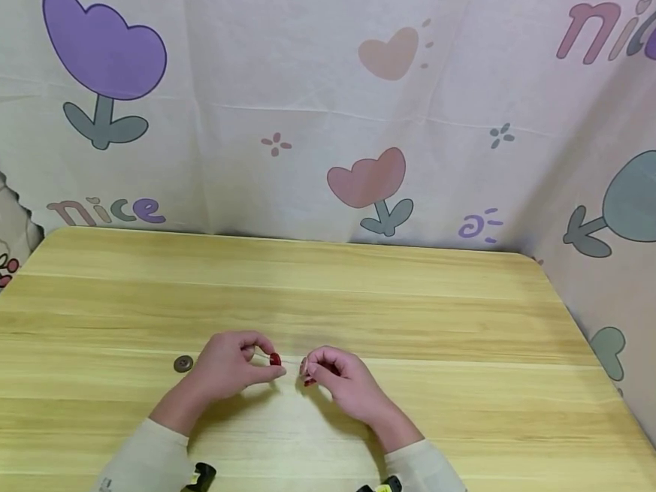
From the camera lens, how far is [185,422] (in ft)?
1.223

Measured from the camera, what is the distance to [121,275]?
600 millimetres

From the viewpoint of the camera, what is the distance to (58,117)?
0.507 meters

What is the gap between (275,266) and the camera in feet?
2.155

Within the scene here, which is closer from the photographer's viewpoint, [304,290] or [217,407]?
[217,407]

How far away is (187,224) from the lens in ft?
2.240

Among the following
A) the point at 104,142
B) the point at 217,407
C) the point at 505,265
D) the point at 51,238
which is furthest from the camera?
the point at 505,265

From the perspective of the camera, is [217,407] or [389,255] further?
[389,255]

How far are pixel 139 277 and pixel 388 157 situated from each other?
495mm

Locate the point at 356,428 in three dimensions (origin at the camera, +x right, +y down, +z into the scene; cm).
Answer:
(3.9, 27.5, 47.1)

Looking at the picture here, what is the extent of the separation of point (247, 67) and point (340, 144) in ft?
0.616

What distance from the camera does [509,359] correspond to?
22.98 inches

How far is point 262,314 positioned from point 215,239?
8.24 inches

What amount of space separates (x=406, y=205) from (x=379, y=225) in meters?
0.072

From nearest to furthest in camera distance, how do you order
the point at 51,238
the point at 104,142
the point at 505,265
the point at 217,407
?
the point at 217,407 → the point at 104,142 → the point at 51,238 → the point at 505,265

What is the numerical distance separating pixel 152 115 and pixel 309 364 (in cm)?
46.5

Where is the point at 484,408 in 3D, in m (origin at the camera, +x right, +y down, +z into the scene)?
(0.230, 0.265, 0.517)

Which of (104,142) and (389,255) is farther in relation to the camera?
(389,255)

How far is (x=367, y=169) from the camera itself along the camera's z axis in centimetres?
61.8

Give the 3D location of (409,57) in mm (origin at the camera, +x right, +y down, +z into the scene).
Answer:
(111, -286, 482)

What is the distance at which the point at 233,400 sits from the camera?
476 millimetres

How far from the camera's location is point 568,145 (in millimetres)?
620

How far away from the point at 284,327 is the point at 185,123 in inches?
15.31
